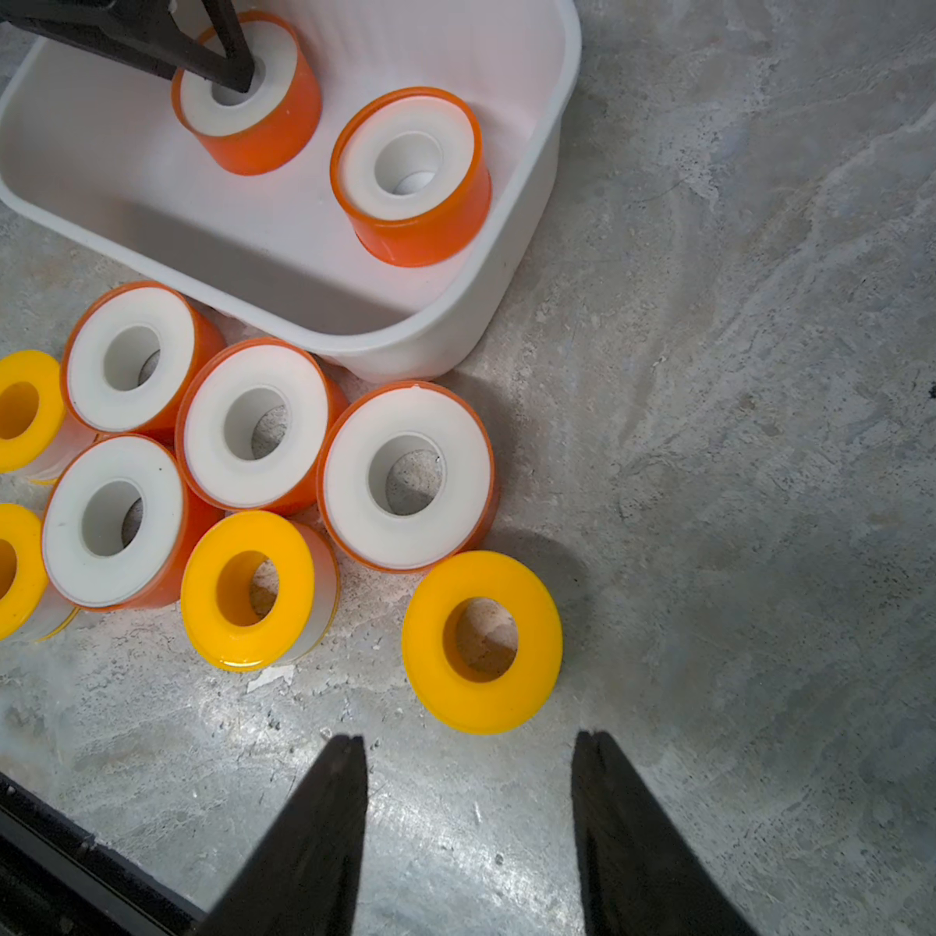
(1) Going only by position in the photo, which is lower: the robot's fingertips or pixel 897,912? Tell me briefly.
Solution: In the photo, pixel 897,912 appears lower than the robot's fingertips.
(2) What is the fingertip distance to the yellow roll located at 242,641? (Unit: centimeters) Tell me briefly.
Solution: Around 13.5 cm to the yellow roll located at 242,641.
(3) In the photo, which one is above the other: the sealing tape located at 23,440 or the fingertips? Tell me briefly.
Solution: In the photo, the sealing tape located at 23,440 is above the fingertips.
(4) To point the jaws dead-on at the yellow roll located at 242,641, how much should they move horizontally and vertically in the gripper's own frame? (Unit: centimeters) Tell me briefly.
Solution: The gripper should go 8.3 cm left and 5.9 cm down.
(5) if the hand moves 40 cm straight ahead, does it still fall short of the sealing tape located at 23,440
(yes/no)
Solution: No.
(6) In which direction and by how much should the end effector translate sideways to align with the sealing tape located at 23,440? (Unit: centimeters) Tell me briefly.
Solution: That's 20.3 cm left.
